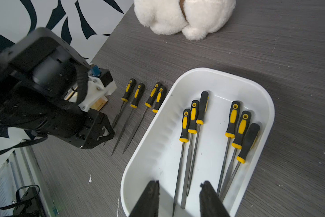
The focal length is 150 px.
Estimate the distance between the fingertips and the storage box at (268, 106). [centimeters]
16
